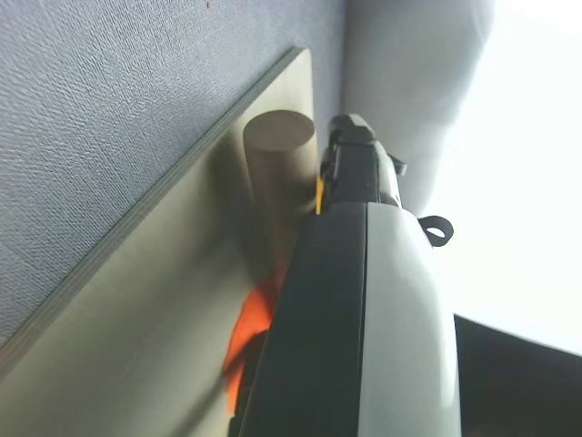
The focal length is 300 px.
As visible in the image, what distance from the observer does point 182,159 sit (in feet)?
0.32

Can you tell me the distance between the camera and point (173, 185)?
0.302 ft

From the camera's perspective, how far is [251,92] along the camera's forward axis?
121 mm

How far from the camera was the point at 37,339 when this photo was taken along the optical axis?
66mm

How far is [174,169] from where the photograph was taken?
0.10m
